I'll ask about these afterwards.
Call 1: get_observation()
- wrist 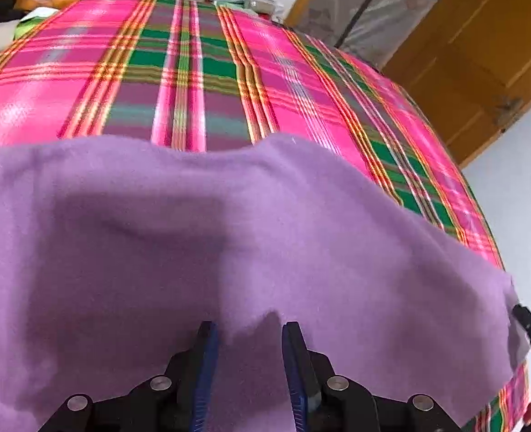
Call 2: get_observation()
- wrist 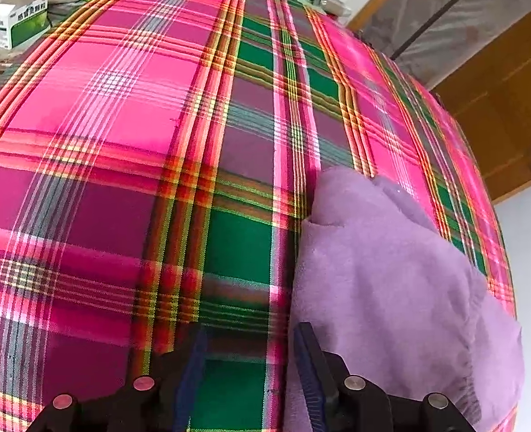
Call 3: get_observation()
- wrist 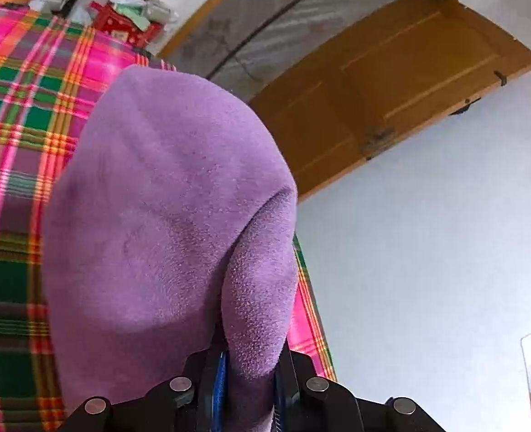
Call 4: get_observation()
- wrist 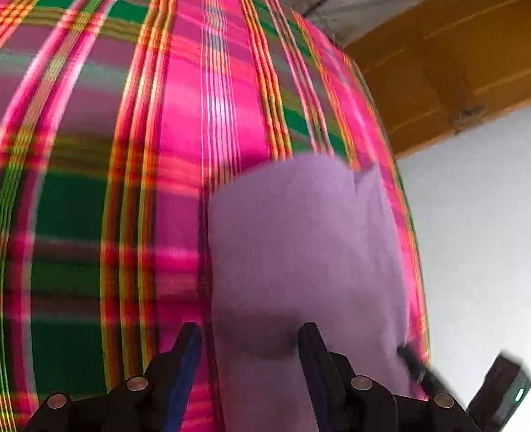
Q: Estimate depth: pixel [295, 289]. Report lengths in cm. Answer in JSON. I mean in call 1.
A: {"result_cm": 14}
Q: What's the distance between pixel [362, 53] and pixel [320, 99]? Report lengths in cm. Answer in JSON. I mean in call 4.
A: {"result_cm": 156}
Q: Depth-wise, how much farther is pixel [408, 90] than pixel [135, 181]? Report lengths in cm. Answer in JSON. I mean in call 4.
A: {"result_cm": 103}
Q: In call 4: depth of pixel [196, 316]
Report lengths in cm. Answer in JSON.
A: {"result_cm": 14}
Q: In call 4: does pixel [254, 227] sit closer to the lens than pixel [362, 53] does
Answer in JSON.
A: {"result": true}
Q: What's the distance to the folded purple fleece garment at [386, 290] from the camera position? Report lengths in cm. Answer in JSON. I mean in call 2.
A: {"result_cm": 15}
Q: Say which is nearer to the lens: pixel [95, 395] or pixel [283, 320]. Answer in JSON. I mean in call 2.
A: {"result": "pixel [95, 395]"}
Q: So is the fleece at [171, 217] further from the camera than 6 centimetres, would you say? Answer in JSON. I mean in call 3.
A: {"result": true}
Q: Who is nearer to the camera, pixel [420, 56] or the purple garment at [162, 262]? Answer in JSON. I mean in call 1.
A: {"result": "purple garment at [162, 262]"}
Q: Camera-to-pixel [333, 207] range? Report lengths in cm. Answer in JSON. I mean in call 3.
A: {"result_cm": 157}
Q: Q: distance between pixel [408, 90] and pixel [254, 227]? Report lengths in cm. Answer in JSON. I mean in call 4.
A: {"result_cm": 141}
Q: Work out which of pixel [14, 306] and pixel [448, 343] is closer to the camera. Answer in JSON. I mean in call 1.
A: {"result": "pixel [14, 306]"}
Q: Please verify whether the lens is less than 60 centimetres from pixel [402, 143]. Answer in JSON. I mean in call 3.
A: {"result": false}
